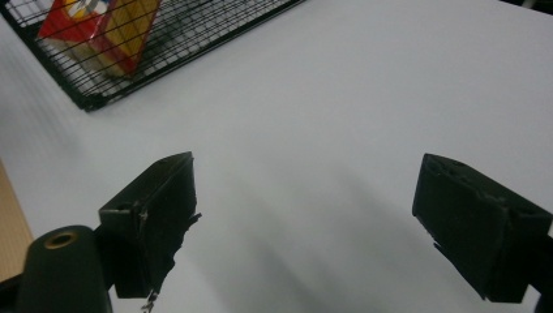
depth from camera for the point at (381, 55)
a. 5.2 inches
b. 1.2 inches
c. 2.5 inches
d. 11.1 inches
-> d
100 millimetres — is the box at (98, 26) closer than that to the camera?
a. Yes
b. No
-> b
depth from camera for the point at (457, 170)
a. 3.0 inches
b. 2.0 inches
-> a
